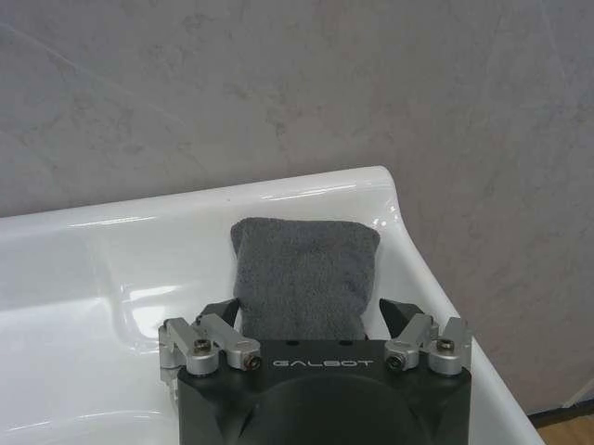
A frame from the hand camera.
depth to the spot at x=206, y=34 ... 21.1 cm
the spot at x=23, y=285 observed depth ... 26.3 cm
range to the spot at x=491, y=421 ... 17.5 cm
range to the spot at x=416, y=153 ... 30.1 cm
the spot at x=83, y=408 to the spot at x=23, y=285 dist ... 10.3 cm
